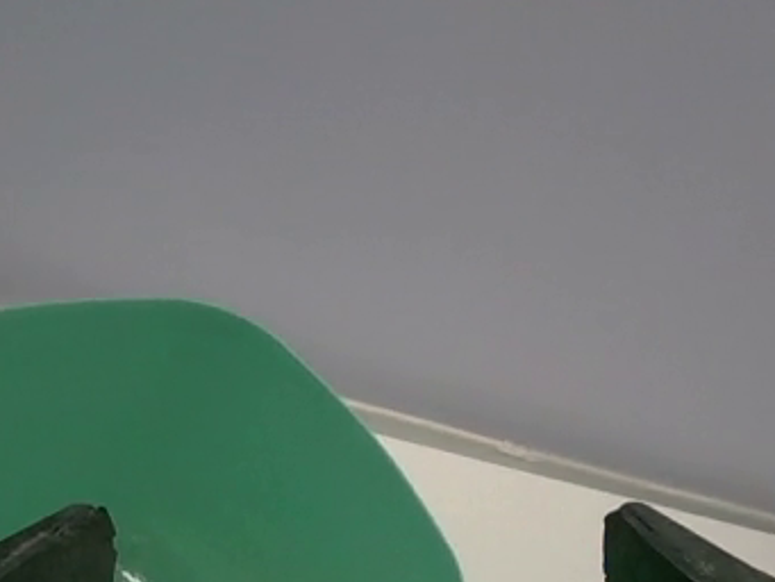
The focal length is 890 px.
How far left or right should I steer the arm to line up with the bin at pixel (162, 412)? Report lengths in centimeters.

Left by 10.3 cm.

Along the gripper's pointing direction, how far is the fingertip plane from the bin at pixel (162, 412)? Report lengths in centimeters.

18.7 cm.

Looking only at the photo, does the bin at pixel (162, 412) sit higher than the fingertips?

Yes.

